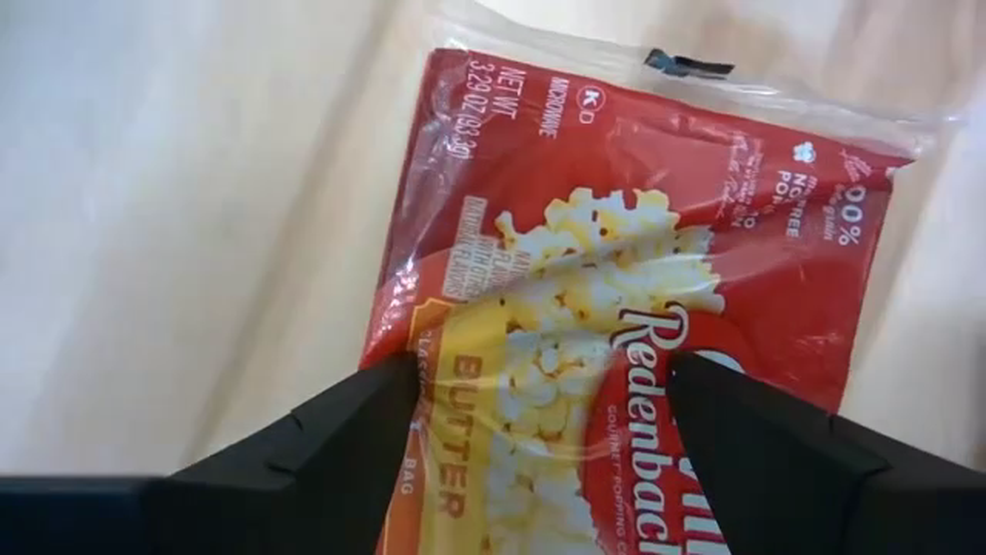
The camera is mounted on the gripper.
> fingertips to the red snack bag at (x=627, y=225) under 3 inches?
Yes
